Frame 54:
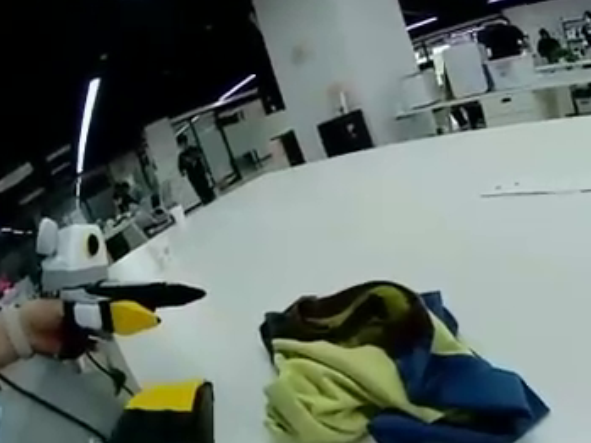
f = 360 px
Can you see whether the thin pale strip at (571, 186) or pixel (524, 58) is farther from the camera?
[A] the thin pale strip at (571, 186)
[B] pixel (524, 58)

B

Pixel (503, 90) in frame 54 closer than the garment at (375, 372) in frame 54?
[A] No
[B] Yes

A

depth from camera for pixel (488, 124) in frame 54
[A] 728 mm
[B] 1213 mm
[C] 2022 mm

C

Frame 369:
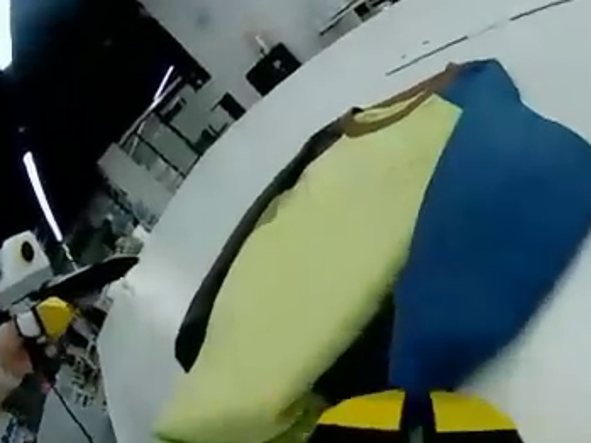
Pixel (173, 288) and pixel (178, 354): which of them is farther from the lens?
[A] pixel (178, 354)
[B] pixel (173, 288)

B

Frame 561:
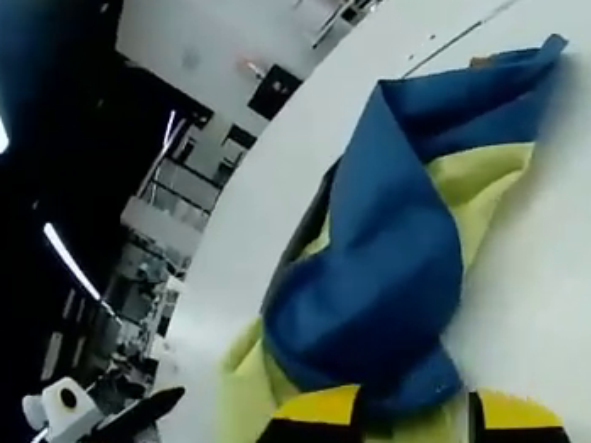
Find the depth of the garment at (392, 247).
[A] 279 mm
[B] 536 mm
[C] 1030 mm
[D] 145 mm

D

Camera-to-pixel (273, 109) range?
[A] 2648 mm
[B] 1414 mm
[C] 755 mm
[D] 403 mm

A

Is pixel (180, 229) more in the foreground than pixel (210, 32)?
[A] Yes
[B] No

B

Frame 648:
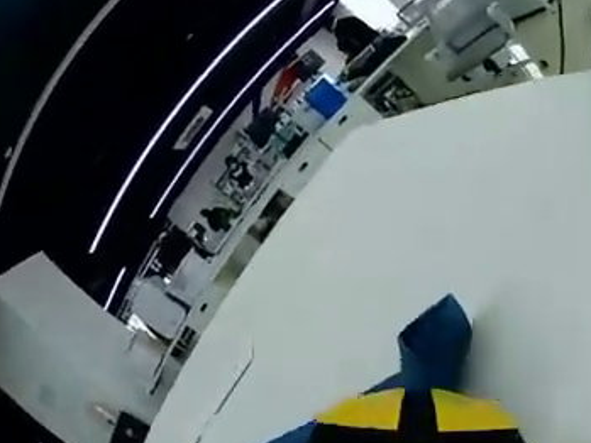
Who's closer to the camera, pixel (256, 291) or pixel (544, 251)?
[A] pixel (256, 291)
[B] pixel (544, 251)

B

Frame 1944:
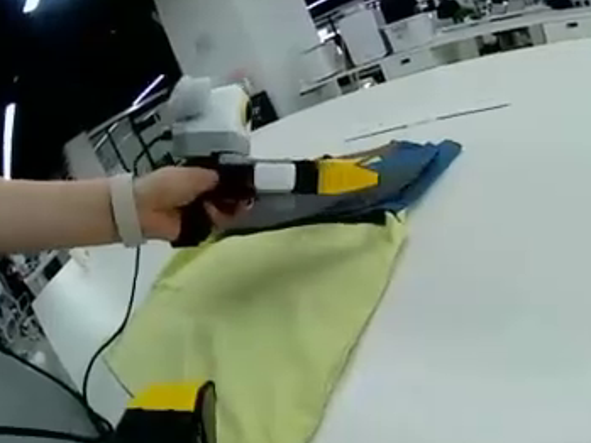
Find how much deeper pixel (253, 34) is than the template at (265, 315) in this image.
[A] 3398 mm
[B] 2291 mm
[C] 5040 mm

B

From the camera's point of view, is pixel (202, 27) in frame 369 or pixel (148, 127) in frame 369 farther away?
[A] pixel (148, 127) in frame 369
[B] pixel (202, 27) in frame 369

A

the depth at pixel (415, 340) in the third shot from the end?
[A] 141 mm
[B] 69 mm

A

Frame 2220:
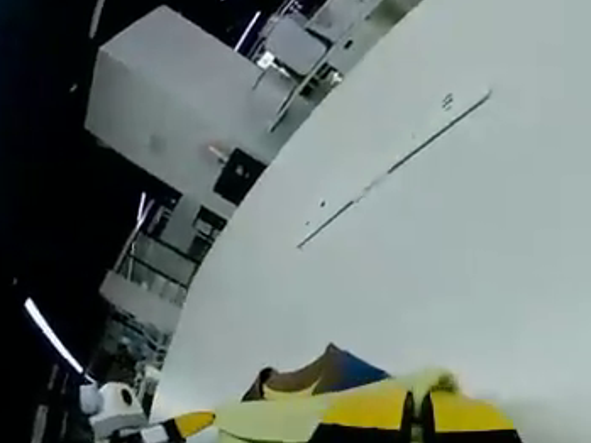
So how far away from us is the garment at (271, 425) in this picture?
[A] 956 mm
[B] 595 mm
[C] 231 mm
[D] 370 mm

C

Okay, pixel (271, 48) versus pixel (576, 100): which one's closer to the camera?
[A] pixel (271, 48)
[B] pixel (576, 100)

B

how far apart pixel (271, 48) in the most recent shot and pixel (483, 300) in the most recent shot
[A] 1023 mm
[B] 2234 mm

B

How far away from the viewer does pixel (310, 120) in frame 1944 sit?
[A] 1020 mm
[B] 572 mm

A

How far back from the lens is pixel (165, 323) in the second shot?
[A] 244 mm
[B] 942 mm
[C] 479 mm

C

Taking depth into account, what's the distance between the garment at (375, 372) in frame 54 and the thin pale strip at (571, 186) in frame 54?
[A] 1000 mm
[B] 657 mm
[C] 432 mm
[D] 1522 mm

C

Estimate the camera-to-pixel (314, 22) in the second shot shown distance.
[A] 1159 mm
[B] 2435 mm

B

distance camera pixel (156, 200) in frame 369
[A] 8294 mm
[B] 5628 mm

B

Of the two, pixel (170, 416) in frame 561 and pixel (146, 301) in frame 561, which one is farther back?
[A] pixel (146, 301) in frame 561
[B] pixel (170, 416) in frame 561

A

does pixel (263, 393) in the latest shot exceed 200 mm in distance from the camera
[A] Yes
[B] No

A

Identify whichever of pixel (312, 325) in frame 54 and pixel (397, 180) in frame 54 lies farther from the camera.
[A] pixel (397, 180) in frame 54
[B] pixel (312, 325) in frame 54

A

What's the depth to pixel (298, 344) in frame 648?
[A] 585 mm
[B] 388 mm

B

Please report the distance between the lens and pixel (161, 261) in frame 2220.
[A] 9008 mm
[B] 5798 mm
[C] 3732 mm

B

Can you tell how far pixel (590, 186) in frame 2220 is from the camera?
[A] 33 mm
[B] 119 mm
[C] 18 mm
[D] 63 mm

B

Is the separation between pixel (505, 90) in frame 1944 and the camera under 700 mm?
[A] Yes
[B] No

A

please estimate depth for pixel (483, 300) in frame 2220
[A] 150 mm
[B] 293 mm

A

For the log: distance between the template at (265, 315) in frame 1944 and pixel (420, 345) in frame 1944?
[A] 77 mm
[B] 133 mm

B

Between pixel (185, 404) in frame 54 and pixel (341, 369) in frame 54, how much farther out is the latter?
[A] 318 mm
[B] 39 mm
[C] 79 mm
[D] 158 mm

D

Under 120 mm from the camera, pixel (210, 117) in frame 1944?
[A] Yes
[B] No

B

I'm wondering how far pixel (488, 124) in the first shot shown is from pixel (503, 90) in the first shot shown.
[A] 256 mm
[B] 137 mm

A

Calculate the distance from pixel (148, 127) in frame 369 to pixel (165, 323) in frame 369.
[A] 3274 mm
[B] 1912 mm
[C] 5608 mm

C

